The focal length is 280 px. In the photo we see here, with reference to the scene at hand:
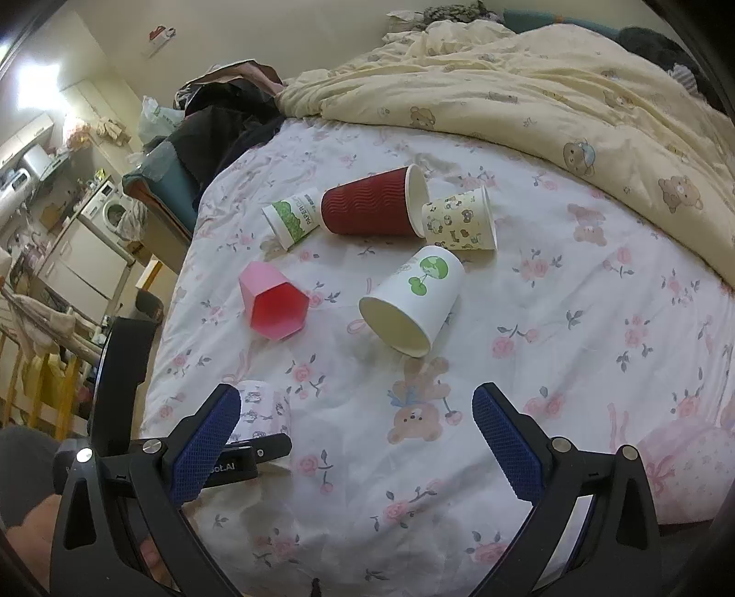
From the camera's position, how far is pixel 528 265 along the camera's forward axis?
24.5 centimetres

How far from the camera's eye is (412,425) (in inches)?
8.30

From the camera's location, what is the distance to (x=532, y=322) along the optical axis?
217 mm

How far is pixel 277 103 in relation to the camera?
0.846 metres

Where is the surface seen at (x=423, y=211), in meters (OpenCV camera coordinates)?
(0.070, -0.098, 0.277)

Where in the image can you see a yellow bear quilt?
(574, 92)

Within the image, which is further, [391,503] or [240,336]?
[240,336]

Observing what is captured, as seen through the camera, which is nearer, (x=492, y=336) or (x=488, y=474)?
(x=488, y=474)

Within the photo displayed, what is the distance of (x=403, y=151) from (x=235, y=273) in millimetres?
346

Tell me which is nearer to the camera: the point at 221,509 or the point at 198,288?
the point at 221,509

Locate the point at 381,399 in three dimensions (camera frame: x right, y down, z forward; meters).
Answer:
(0.022, 0.081, 0.236)

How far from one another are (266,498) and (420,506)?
14.0 centimetres

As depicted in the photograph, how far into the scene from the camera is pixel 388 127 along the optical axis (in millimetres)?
504

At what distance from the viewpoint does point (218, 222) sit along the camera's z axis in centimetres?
51.1

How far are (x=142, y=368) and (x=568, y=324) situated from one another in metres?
0.317

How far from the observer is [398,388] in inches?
9.25

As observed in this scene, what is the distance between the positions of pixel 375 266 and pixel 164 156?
60.4 centimetres

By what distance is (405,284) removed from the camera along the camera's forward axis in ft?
0.704
